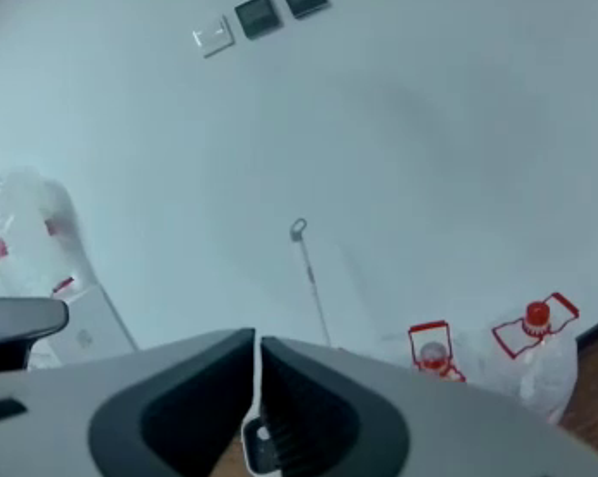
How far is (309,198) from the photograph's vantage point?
0.641 m

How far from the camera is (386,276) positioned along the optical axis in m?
0.699

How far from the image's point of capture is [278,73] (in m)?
0.540

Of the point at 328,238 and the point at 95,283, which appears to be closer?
the point at 328,238

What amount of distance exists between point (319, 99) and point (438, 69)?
0.299 metres

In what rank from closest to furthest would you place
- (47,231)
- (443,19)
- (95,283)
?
(443,19)
(47,231)
(95,283)

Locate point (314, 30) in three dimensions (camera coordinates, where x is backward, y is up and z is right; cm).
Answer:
(-49.9, 48.5, 5.1)

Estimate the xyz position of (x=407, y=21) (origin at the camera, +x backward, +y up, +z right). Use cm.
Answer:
(-47.6, 49.7, 27.7)

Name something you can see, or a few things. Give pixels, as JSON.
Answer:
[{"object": "thin broom handle", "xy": [311, 274]}]

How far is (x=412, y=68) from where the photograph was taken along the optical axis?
1.695ft

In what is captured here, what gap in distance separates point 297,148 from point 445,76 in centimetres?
40.4

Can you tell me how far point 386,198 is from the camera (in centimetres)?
62.9

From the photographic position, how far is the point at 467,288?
27.48 inches

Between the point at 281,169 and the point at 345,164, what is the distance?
0.155m

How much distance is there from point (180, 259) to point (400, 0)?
0.916 metres

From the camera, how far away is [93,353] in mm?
712

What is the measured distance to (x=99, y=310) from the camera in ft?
2.538

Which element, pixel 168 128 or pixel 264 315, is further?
pixel 264 315
